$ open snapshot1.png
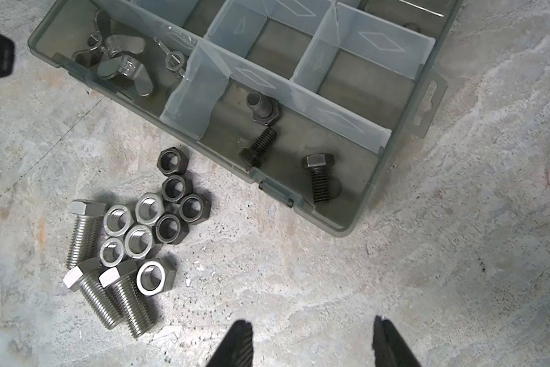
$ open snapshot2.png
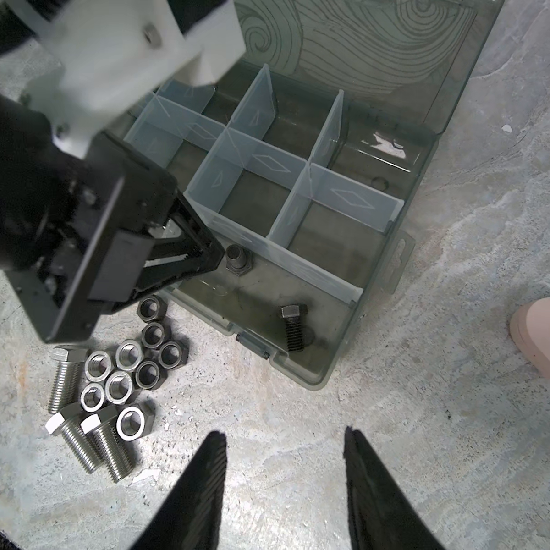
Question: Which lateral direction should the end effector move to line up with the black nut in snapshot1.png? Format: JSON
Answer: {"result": "left"}

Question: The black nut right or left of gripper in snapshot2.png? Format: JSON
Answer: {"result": "left"}

